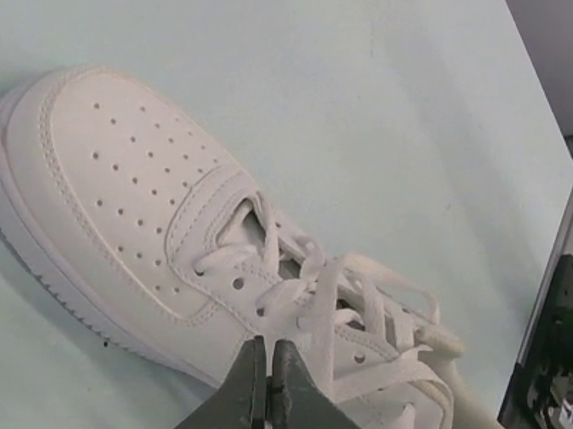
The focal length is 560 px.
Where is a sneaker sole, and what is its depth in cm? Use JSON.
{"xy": [19, 227], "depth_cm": 20.5}
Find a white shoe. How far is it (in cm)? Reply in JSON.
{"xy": [123, 205], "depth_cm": 19.4}
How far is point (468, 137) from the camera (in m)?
0.49
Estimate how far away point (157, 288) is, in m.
0.20
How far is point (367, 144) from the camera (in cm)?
38.5
